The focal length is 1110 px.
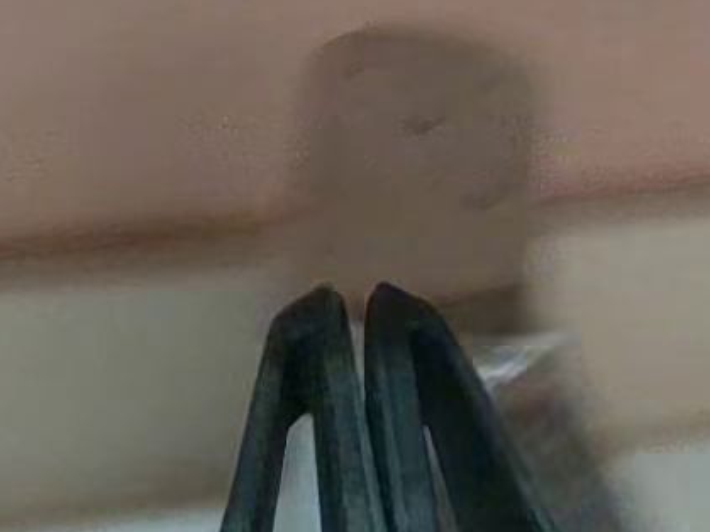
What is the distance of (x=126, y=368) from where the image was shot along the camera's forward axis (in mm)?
304

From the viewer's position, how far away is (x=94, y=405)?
0.31 m

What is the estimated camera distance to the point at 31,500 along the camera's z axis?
0.32m

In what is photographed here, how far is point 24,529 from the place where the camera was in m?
0.33

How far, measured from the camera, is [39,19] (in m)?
0.25

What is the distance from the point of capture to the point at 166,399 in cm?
31.3

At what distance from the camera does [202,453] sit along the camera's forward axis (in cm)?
32.7

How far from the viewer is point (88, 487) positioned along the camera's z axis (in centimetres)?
32.4
